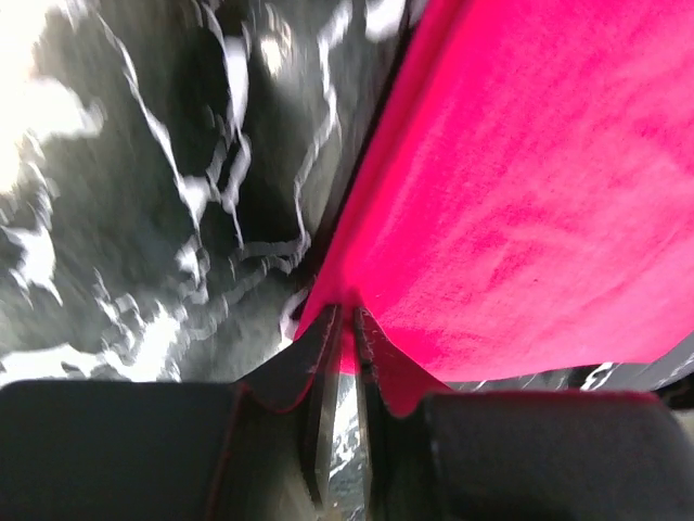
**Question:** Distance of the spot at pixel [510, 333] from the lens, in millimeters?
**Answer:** Maybe 197 mm.

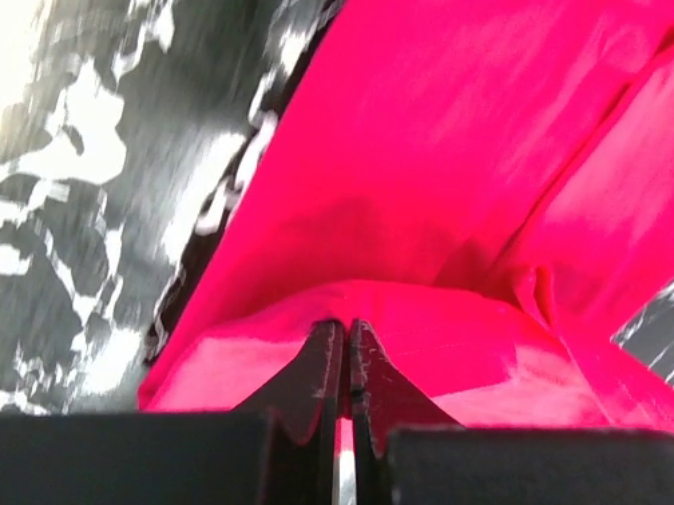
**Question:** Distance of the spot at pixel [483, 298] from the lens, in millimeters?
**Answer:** Maybe 234 mm.

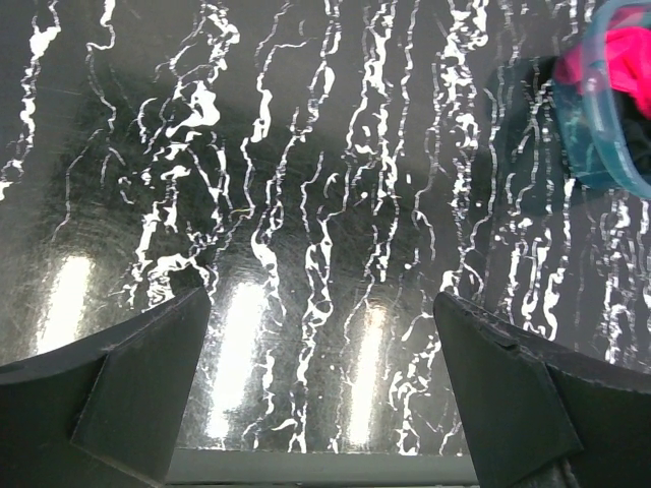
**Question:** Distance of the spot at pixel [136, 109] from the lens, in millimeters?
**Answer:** Maybe 328 mm.

